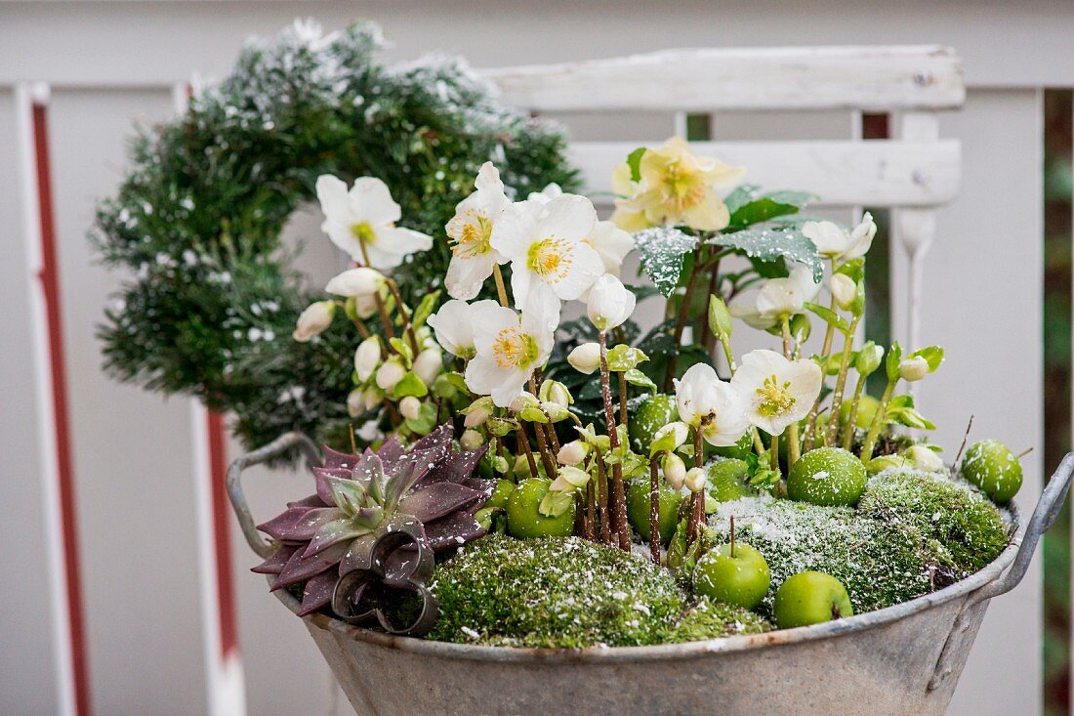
Prompt: What's the range from the camera to the purple succulent rosette? Roughly is fine.
Response: 66 centimetres

Prompt: how far between the evergreen wreath at 255,190 and the white wooden backrest at 786,162
Roughly is fine.
Response: 44 centimetres

Prompt: The spot at pixel 51,50 is how far from the camera? Roughly is fine.
Response: 120 centimetres

Prompt: Estimate the distance that separates the green apple at 809,600 and the purple succulent rosette at 371,510. Roughly is fine.
Response: 23 centimetres

Prompt: What distance separates the evergreen wreath from the camera? Roughly is fine.
Response: 102 centimetres

Prompt: Distance from camera: which is greater, the white wooden backrest or the green apple at 809,600?
Response: The white wooden backrest

